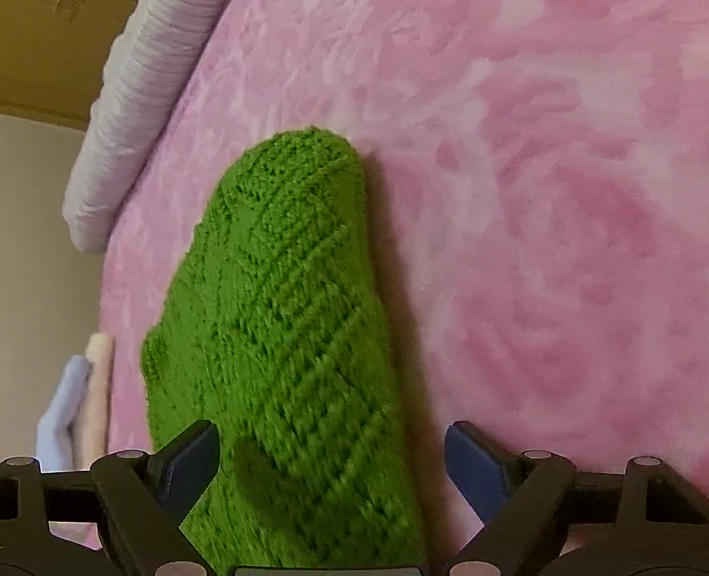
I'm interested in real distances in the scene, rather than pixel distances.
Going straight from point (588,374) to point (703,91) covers 3.2 inches.
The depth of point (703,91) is 3.8 inches.
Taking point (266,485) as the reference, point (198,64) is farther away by 20.2 inches.
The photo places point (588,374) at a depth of 4.6 inches.
